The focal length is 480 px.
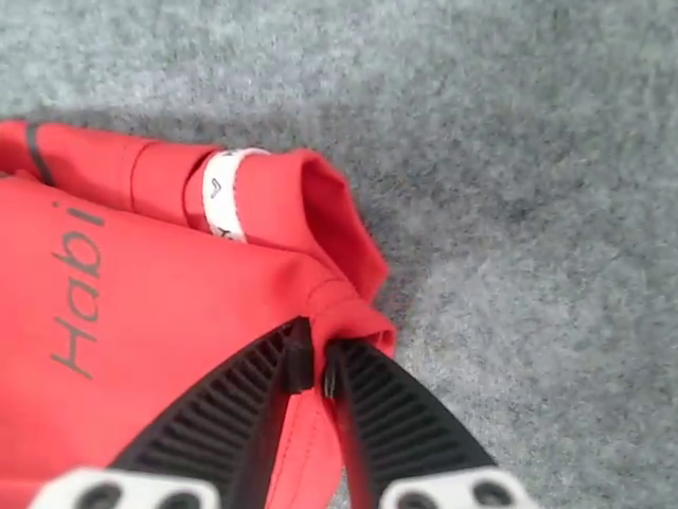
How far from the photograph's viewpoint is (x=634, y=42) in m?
0.135

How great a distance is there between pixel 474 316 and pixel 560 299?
28 millimetres

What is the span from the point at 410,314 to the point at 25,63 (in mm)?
143

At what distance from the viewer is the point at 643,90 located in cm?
13.8

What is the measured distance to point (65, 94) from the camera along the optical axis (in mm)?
146

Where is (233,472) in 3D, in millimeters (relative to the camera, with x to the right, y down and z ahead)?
(-20, 37, 81)

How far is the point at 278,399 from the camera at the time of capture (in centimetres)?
10.7

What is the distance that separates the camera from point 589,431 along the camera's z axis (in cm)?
16.5

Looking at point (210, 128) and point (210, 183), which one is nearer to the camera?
point (210, 183)

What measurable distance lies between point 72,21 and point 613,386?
0.205 metres

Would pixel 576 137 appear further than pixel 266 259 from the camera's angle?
Yes

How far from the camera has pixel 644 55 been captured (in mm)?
136

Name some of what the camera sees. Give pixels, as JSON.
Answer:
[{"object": "red shirt", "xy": [159, 350]}]

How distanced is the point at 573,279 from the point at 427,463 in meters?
0.094

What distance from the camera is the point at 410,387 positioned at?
0.103m

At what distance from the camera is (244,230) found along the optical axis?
4.78 inches

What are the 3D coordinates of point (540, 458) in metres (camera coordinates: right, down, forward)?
(0.067, 0.071, 0.168)
